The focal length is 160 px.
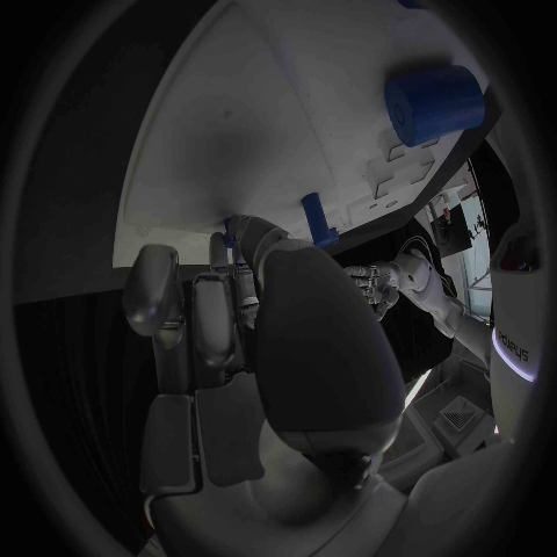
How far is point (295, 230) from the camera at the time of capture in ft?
0.787

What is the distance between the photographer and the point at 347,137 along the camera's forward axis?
0.088 metres

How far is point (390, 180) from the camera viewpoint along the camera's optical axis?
11.4 centimetres

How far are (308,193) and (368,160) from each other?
66mm

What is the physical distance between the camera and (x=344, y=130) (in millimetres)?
82

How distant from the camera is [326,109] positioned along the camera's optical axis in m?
0.066

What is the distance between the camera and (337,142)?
9.1 centimetres

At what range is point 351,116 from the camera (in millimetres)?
71

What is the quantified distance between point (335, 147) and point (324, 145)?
0.038 feet

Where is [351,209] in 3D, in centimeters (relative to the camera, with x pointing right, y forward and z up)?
(11.3, 20.6, 8.0)

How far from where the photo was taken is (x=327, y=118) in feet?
0.236

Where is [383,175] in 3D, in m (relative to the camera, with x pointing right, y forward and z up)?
(0.101, 0.112, 0.075)

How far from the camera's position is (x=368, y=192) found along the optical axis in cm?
17.3

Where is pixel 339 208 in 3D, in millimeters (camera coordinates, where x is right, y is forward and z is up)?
(92, 202, 78)

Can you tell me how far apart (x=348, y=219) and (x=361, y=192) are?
8.6 centimetres
